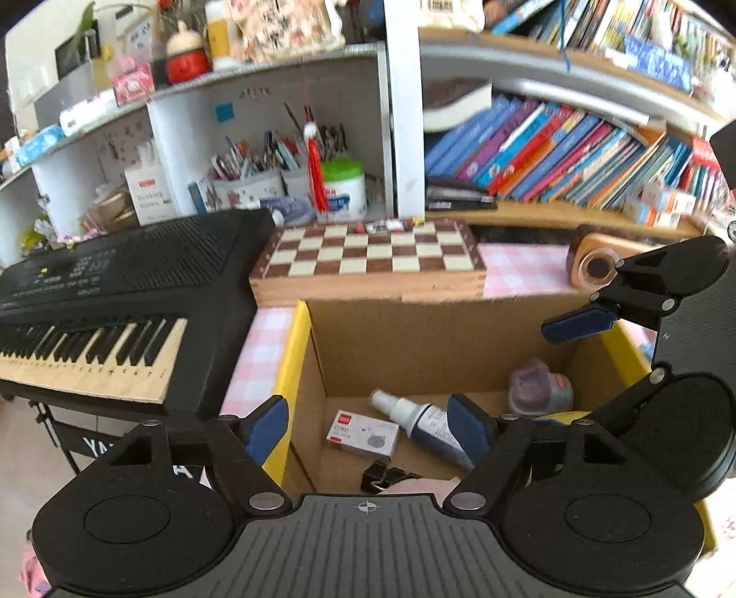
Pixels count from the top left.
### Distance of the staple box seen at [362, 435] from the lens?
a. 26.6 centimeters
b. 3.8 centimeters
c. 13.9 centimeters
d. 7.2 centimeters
a

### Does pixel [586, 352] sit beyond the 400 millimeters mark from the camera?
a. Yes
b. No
b

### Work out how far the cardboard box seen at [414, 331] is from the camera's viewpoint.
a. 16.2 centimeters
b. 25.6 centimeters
b

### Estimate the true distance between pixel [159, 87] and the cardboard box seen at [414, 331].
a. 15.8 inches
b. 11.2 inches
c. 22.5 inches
c

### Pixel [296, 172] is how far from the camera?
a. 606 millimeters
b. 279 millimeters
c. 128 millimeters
a

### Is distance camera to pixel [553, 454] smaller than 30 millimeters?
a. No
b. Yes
a

